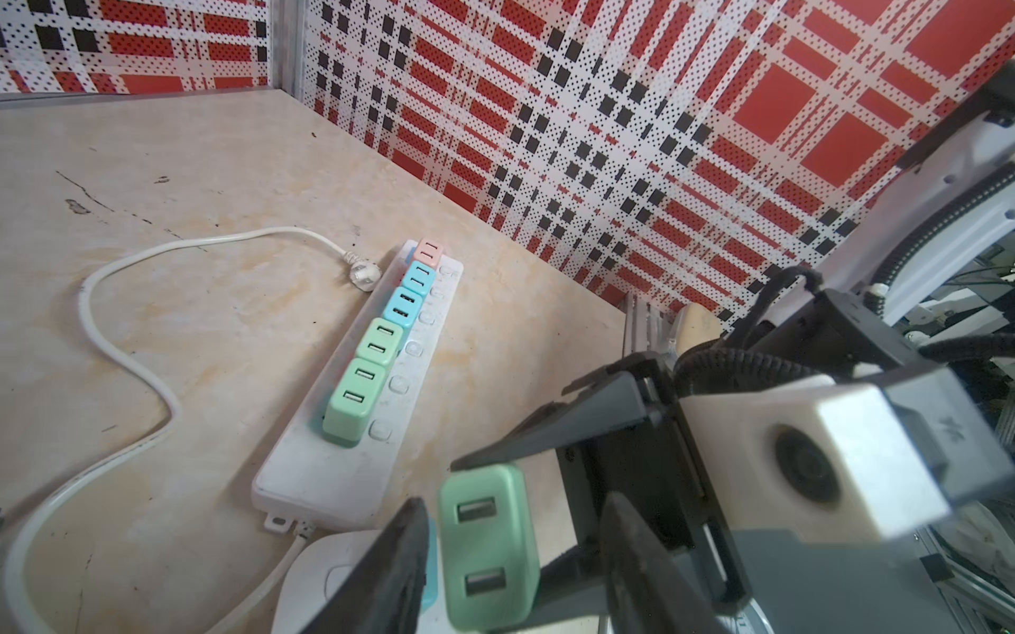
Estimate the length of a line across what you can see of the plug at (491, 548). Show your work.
True span: about 2.8 cm
Edges: (442, 553), (536, 544)
Span in the image = sqrt((536 - 442)^2 + (553 - 544)^2) = 94 px
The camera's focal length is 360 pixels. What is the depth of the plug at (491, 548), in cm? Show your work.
Depth = focal length * true span / span in the image = 360 * 2.8 / 94 = 10.7 cm
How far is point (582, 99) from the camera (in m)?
0.55
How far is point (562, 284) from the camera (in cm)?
59.7
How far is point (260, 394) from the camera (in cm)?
28.2
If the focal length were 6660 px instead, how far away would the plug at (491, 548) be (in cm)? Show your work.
Depth = focal length * true span / span in the image = 6660 * 2.8 / 94 = 198.4 cm
